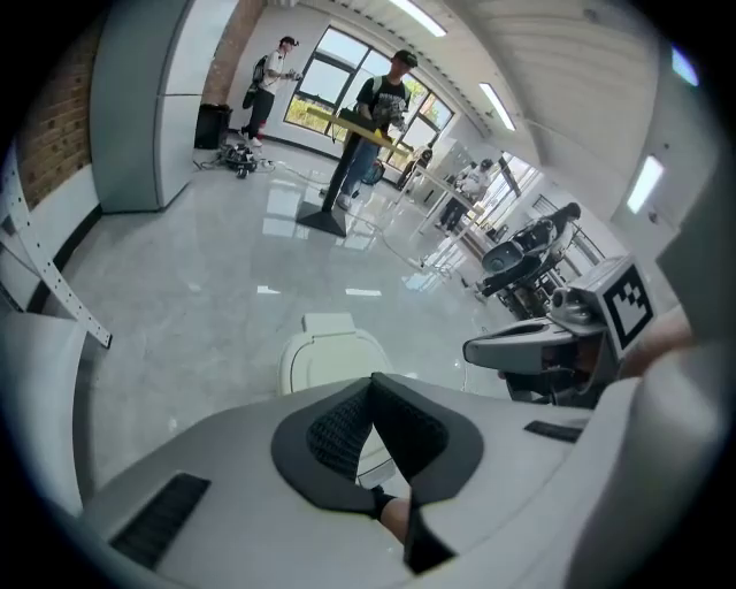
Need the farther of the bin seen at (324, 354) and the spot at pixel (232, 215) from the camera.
The spot at pixel (232, 215)
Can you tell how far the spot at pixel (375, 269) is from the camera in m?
1.207 m
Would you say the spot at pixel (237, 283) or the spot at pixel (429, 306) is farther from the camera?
The spot at pixel (429, 306)
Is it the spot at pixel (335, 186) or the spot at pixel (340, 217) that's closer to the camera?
The spot at pixel (335, 186)
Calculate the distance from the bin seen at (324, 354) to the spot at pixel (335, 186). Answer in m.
1.297 m
